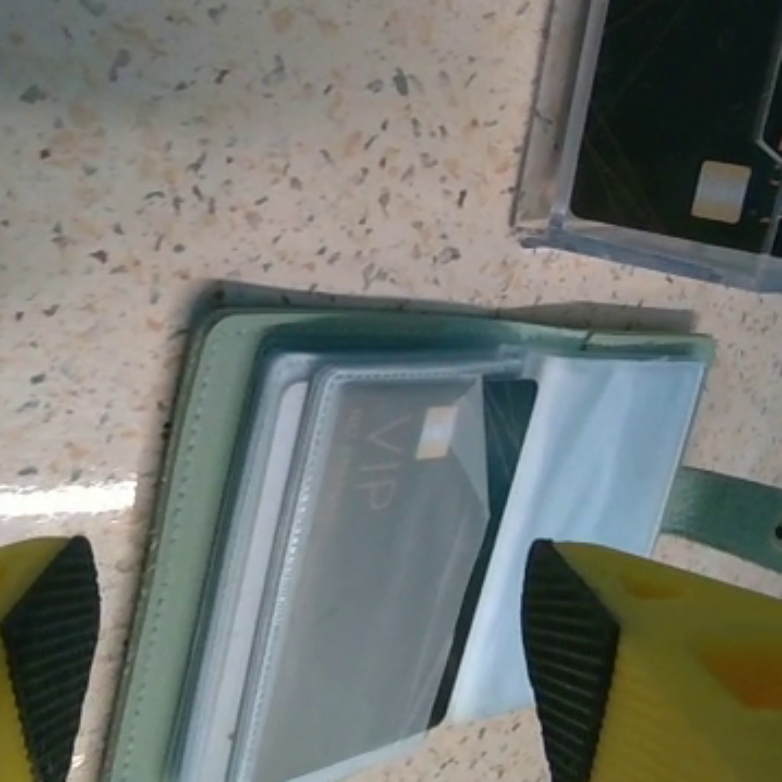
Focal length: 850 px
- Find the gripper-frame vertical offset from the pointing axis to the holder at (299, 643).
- Down by 2.5 inches
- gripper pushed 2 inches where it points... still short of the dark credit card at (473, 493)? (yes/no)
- Yes
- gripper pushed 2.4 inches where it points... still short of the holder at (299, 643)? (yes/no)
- No
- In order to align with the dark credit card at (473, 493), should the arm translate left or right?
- Right
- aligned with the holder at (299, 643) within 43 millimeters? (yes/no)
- No
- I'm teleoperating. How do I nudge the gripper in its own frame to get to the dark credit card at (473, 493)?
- Right by 1.3 inches, down by 1.9 inches, forward by 2.7 inches
